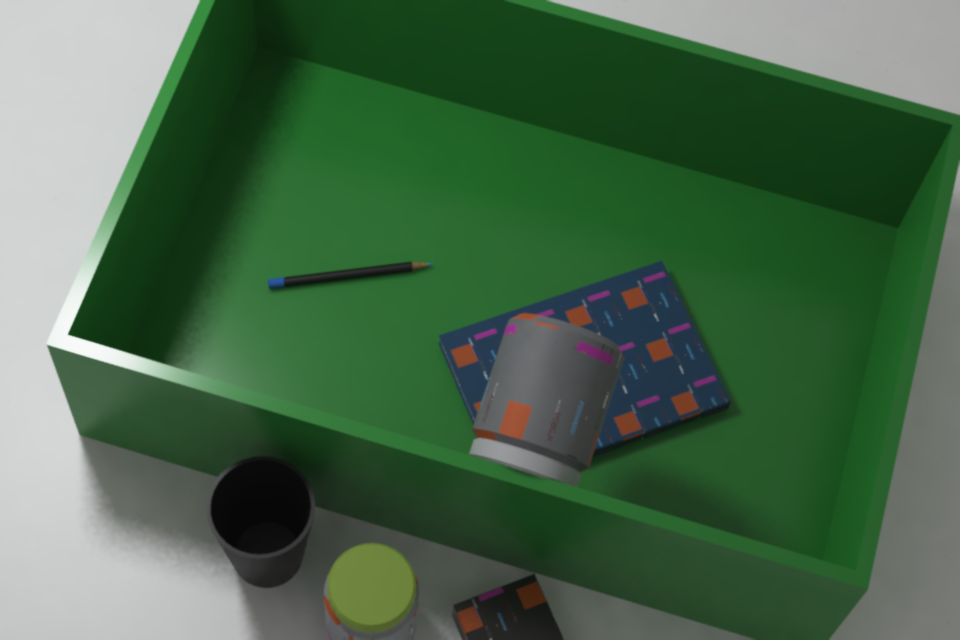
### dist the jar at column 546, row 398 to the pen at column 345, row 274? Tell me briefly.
Close to 0.30 metres.

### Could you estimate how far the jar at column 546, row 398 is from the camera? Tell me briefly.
Estimated at 1.32 metres.

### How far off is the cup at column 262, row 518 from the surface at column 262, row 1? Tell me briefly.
0.44 metres or so.

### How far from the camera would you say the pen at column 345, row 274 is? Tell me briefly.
The pen at column 345, row 274 sits about 1.55 metres away.

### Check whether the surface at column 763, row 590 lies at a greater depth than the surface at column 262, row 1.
no

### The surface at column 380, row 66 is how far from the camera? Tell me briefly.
It's 1.63 metres away.

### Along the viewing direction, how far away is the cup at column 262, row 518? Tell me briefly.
Maybe 1.46 metres.

